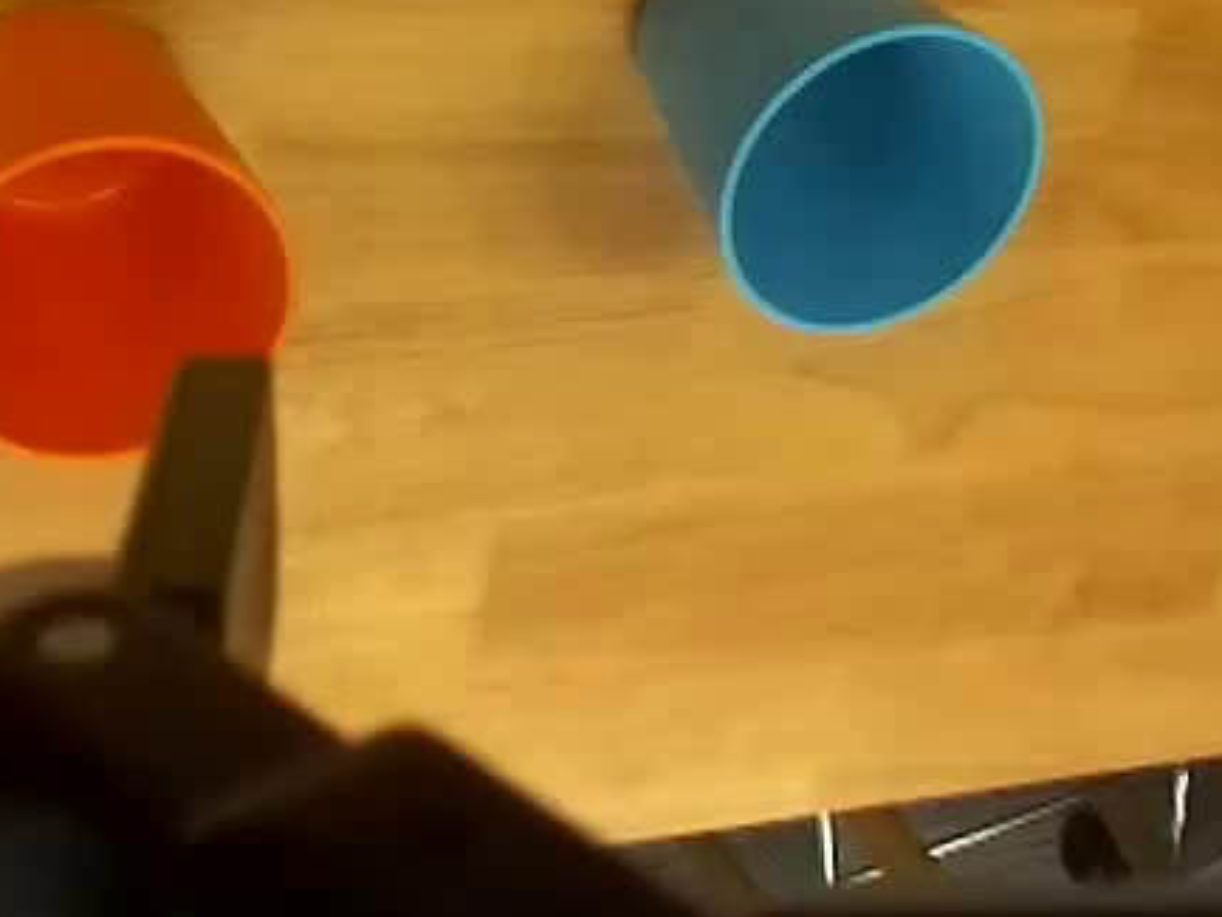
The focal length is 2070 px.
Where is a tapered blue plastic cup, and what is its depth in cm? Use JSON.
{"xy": [873, 198], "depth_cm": 49.3}
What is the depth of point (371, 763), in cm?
9.5
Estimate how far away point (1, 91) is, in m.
0.43
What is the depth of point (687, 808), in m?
0.67
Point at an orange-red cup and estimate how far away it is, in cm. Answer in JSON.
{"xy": [94, 221], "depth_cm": 49.9}
